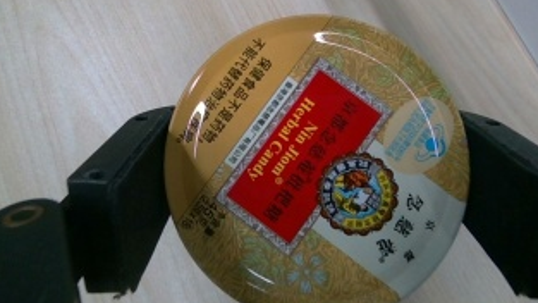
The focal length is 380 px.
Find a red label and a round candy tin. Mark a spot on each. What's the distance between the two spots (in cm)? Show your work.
Red label: pixel (322, 131), depth ~ 7.4 cm
Round candy tin: pixel (317, 155), depth ~ 7.4 cm
Gap across the image ~ 0.5 cm
Depth gap = 7.4 - 7.4 = 0.0 cm
Distance = sqrt(gap across the image**2 + depth gap**2) = sqrt(0.5**2 + 0.0**2) = 0.5 cm
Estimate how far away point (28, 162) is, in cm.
14.4
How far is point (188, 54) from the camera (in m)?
0.150
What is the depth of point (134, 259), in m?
0.069
